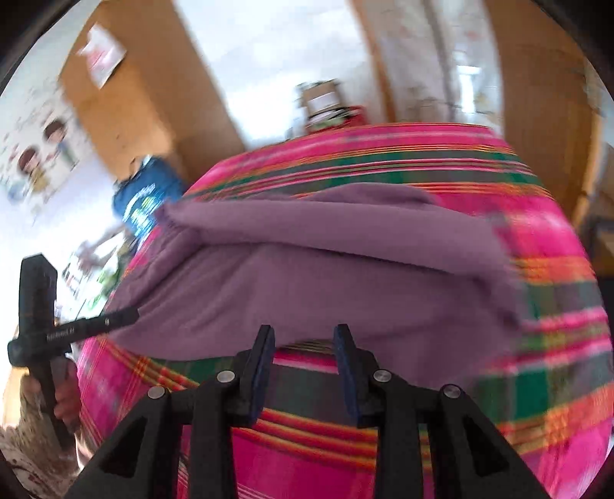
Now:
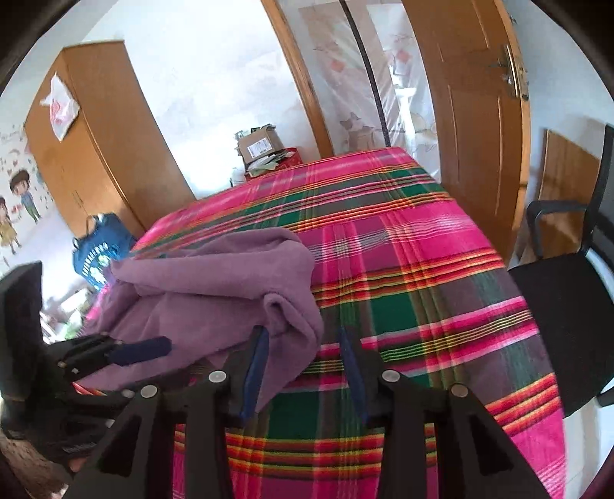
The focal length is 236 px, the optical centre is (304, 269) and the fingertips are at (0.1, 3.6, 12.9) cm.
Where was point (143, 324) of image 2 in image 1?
[222, 281]
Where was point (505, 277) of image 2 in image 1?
[596, 289]
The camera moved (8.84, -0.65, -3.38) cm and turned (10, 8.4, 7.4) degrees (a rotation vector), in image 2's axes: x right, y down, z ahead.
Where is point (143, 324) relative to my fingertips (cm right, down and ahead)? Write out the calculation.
Same point in image 1: (222, 281)
Lens distortion: too large to triangulate
Depth by eye ≈ 26.0 cm
Right of the camera ≈ -22.0 cm
Down from the camera ≈ 7.6 cm
Offset = (right, down, depth) - fingertips = (-22.0, 7.6, 26.0) - (0.1, 3.6, 12.9) = (-22.1, 4.0, 13.1) cm
Between the fingers? no
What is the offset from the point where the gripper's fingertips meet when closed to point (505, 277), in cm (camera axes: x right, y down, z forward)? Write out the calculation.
Same point in image 1: (596, 289)
Lens distortion: too large to triangulate
Depth by eye ≈ 15.8 cm
Right of the camera ≈ 18.5 cm
Down from the camera ≈ 0.7 cm
Offset = (right, down, depth) - fingertips = (18.5, 0.7, 15.8) - (0.1, 3.6, 12.9) = (18.4, -2.9, 2.9) cm
Between the fingers? no
